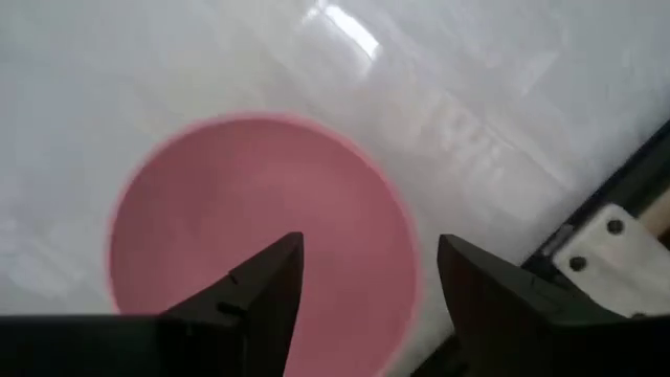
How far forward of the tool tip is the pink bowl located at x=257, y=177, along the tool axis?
~10.6 centimetres
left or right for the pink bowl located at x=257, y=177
left
